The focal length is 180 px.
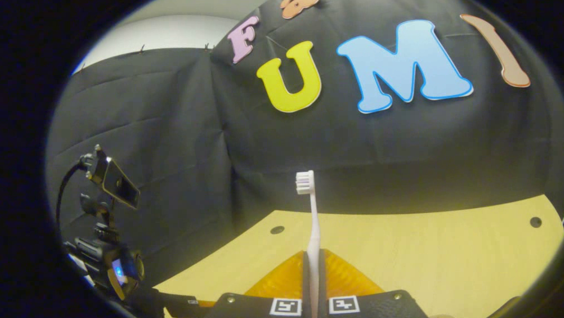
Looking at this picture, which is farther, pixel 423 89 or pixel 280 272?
pixel 423 89

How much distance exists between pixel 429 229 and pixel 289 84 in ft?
2.521

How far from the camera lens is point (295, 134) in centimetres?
74.8

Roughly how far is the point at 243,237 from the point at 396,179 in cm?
60.0

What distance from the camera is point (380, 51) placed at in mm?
392

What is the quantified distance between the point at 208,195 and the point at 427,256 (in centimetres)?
101.6

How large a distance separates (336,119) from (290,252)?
508 millimetres

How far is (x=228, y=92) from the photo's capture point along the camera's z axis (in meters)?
0.972

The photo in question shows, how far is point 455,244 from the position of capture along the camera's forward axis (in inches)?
8.00

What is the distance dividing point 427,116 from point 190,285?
876mm

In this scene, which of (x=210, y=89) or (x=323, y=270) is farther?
(x=210, y=89)

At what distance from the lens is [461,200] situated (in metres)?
0.304

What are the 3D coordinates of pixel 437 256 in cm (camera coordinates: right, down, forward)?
(30.5, 22.0, 20.5)

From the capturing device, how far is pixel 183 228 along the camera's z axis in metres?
0.901

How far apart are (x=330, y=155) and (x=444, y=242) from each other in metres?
0.501

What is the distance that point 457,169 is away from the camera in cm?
31.0

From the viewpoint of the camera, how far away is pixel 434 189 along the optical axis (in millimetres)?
374

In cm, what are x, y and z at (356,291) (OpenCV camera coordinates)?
(3.6, 7.9, 6.4)

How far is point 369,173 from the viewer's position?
0.545 m

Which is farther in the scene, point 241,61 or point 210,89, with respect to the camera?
point 210,89

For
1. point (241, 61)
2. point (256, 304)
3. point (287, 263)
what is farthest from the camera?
point (241, 61)

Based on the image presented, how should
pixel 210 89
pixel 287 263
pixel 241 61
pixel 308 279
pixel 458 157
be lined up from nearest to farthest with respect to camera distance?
pixel 308 279 → pixel 287 263 → pixel 458 157 → pixel 241 61 → pixel 210 89

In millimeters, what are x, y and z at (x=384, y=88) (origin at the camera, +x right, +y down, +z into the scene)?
(289, -247, 431)
